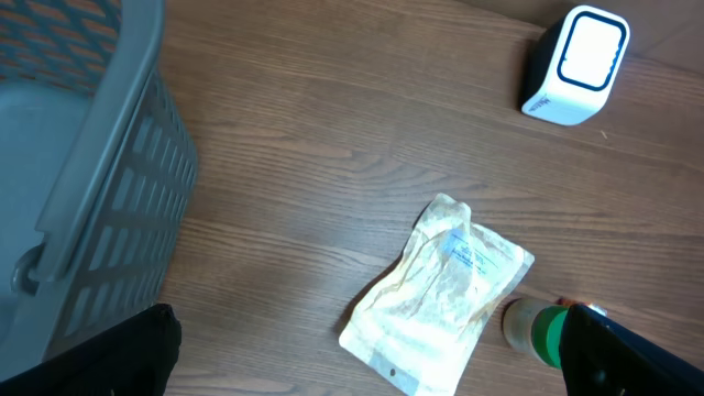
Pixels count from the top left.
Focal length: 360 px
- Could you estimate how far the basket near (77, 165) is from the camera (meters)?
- 0.154 meters
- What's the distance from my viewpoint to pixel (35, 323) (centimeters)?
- 15.6 centimeters
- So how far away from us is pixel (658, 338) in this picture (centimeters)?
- 48.2 centimeters
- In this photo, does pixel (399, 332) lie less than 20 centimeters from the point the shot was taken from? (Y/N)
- N
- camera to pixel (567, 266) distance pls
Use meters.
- 0.477 meters
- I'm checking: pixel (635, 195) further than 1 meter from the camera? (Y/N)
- N
